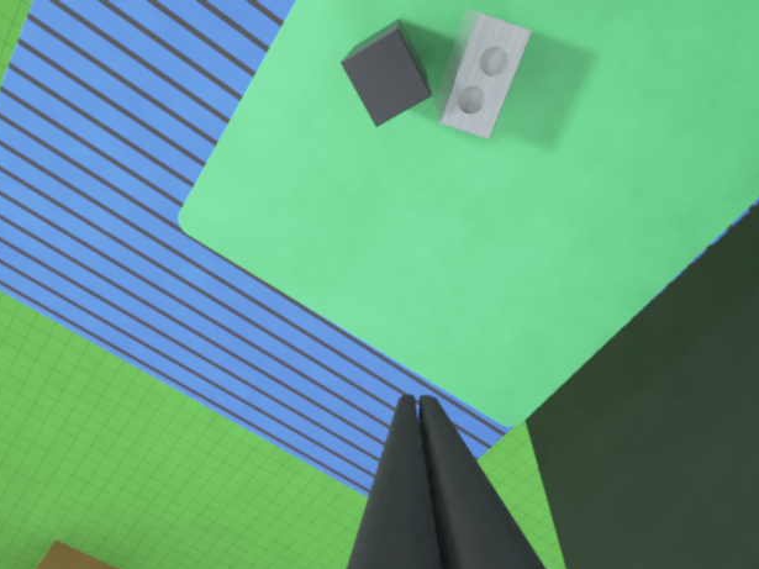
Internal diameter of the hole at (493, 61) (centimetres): 1.7
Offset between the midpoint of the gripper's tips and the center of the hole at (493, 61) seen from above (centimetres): 5.5
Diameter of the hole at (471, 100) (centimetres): 1.7
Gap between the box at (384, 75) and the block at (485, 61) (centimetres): 1.2
